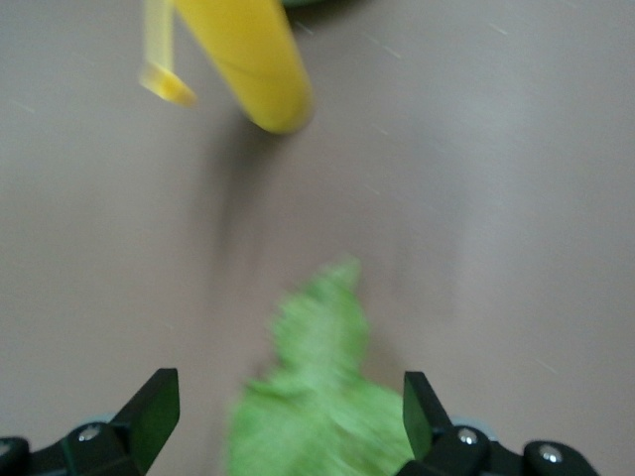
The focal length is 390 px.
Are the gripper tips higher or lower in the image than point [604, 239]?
lower
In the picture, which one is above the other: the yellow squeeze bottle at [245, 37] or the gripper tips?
the yellow squeeze bottle at [245, 37]
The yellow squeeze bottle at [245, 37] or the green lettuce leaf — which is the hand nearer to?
the green lettuce leaf
